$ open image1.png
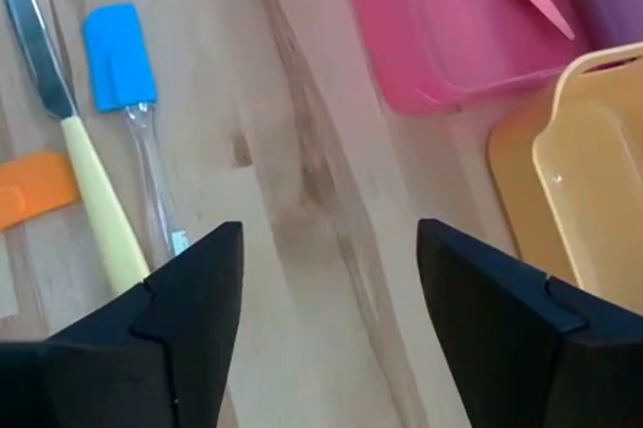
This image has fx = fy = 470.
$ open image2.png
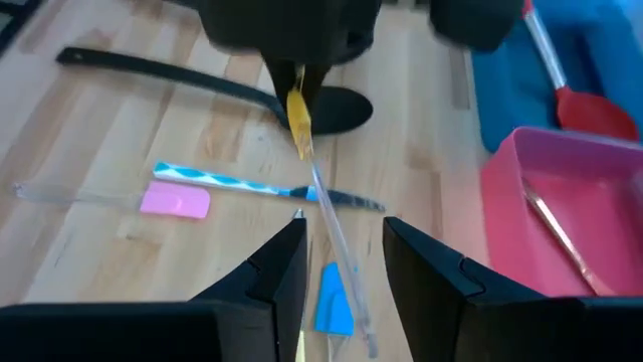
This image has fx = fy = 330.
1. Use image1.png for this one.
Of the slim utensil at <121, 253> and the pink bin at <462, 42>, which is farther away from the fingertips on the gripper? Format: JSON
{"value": "pink bin"}
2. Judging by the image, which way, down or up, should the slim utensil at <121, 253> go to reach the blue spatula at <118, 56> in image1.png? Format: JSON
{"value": "up"}
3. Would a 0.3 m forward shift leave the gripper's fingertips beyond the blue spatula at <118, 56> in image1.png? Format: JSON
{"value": true}
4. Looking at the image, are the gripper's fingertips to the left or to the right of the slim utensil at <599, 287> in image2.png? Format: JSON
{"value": "left"}
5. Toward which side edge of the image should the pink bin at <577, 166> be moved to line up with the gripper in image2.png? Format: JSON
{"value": "left"}
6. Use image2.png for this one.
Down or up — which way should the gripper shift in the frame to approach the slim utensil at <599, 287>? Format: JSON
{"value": "down"}
